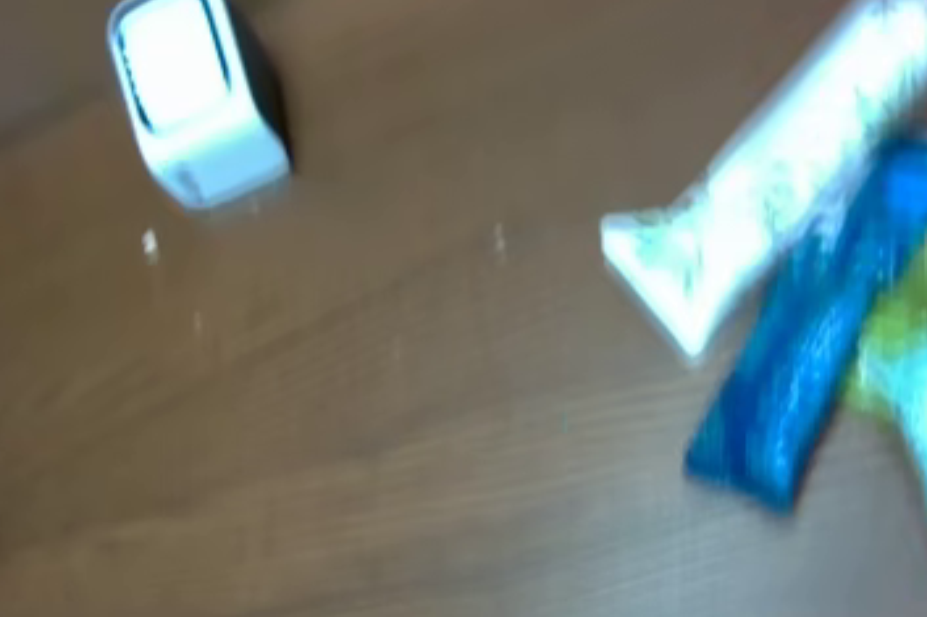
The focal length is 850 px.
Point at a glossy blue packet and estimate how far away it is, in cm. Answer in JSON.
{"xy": [770, 413], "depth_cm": 37.9}
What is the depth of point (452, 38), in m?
0.563
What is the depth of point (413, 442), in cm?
49.2
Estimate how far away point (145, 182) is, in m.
0.648
